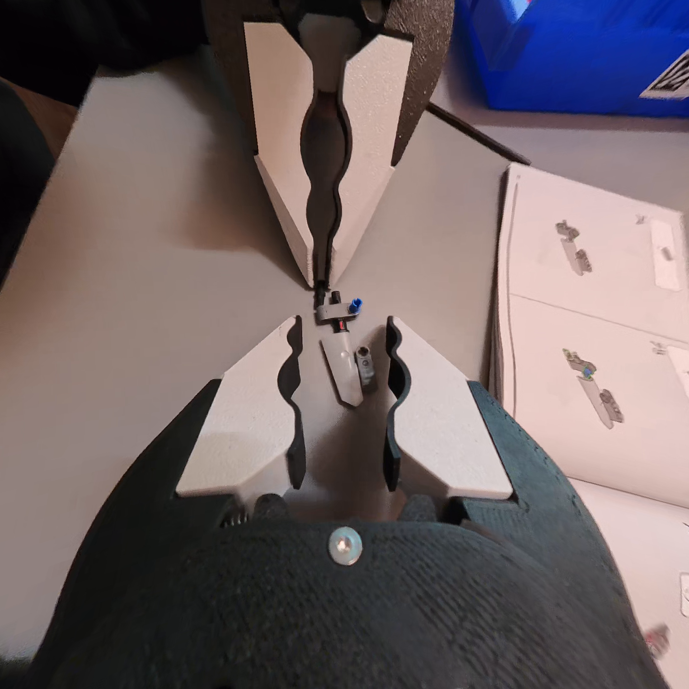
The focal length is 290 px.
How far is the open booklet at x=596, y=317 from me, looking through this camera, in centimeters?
About 17.0 centimeters.
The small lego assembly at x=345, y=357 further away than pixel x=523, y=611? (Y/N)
Y.
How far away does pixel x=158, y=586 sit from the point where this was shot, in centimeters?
About 4.5 centimeters.
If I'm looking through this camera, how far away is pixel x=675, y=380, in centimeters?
About 15.8 centimeters.
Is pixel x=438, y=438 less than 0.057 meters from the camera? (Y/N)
N.
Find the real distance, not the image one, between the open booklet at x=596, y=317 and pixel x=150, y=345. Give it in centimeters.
About 24.8 centimeters.
